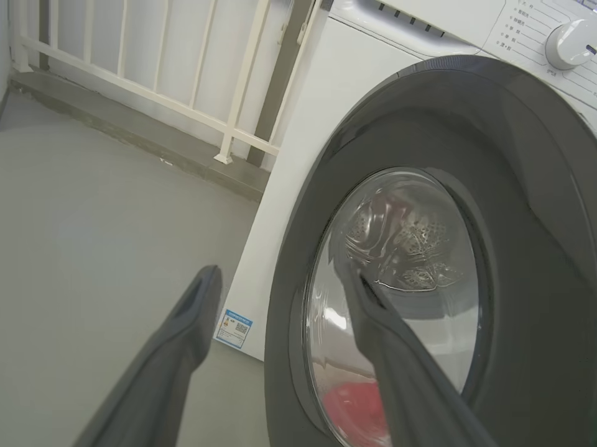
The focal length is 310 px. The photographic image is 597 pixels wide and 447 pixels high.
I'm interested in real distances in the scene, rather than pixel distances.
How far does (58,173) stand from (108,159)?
0.204 m

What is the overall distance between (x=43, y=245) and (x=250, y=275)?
55.4 cm

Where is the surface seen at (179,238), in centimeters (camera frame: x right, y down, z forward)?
(-37.5, 4.7, 94.4)

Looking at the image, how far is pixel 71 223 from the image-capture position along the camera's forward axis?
81.0 cm

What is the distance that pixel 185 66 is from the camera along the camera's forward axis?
3.756 ft

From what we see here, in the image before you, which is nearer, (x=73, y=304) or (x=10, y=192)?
(x=73, y=304)

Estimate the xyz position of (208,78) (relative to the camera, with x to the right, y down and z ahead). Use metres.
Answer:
(-0.357, -0.579, 1.171)

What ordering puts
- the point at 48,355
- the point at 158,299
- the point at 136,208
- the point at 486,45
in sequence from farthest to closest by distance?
1. the point at 136,208
2. the point at 158,299
3. the point at 48,355
4. the point at 486,45

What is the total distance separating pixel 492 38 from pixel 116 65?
51.70 inches

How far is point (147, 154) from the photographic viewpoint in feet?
4.119

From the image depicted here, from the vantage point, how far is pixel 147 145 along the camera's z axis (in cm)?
122.6

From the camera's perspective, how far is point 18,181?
2.799 ft

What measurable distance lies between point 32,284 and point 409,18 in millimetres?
859

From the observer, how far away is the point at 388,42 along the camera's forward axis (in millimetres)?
373

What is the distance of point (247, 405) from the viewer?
620mm

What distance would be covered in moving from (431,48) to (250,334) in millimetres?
618

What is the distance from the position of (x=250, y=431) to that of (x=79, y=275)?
0.521 m

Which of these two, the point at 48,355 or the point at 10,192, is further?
the point at 10,192

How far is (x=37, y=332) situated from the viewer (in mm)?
559

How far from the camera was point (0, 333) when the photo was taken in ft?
1.734

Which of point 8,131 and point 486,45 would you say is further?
point 8,131

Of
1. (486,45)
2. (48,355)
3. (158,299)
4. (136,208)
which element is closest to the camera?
(486,45)

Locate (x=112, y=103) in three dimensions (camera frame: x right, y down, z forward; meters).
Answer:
(-0.831, -0.540, 1.297)
